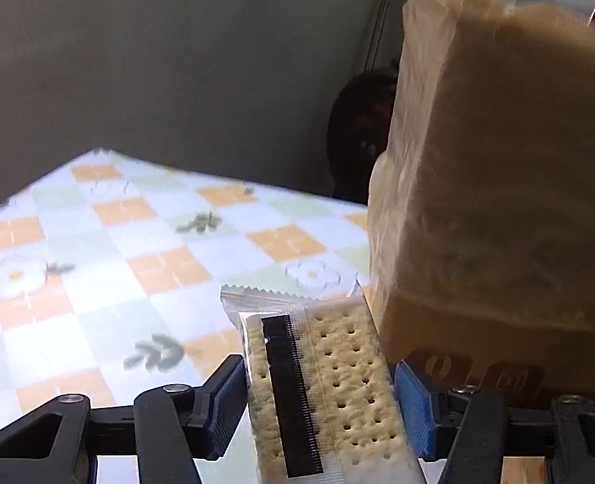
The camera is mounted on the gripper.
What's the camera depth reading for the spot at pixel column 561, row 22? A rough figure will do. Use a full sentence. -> From the lens, the spot at pixel column 561, row 22 is about 16cm away.
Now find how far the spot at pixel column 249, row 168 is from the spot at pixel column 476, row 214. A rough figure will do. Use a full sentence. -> A string stretched from the spot at pixel column 476, row 214 to the spot at pixel column 249, row 168 would measure 110cm.
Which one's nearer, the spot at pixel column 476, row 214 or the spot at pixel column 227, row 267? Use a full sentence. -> Of the spot at pixel column 476, row 214 and the spot at pixel column 227, row 267, the camera is closer to the spot at pixel column 476, row 214.
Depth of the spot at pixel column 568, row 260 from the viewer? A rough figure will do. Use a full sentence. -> The range from the camera to the spot at pixel column 568, row 260 is 19cm.
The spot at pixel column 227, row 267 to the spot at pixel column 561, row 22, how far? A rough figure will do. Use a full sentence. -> The estimated distance from the spot at pixel column 561, row 22 to the spot at pixel column 227, row 267 is 29cm.
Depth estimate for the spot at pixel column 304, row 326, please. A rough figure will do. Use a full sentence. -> The camera sees the spot at pixel column 304, row 326 at a depth of 14cm.
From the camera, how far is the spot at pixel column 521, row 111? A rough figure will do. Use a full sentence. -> In camera coordinates, the spot at pixel column 521, row 111 has a depth of 17cm.
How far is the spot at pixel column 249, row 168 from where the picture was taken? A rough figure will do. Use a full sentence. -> The range from the camera to the spot at pixel column 249, row 168 is 126cm.
